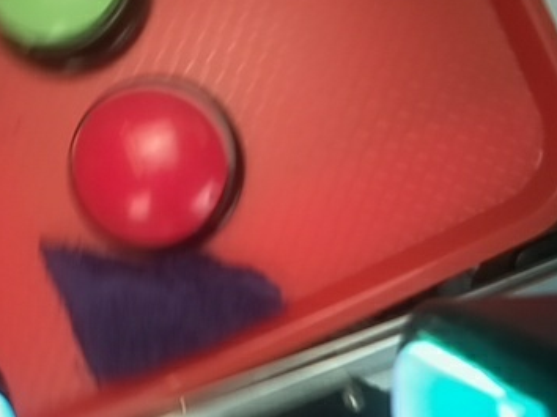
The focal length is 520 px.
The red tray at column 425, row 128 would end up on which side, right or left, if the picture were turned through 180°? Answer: left
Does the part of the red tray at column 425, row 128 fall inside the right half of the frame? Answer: yes
